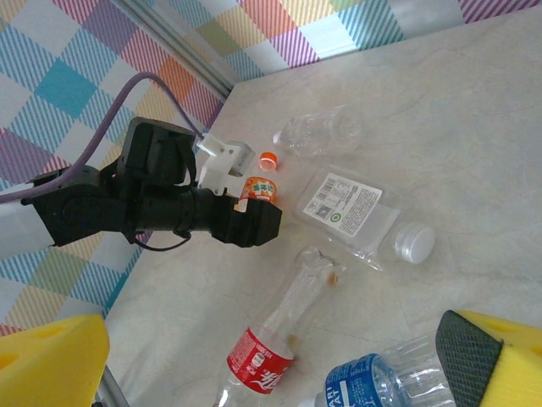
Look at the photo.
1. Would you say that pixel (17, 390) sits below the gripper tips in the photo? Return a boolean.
True
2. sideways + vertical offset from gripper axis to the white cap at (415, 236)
Right 13.7 cm; down 9.2 cm
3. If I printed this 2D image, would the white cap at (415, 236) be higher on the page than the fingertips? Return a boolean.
True
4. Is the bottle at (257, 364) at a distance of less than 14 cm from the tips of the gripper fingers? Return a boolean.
False
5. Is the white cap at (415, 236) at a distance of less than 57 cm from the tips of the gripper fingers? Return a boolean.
True
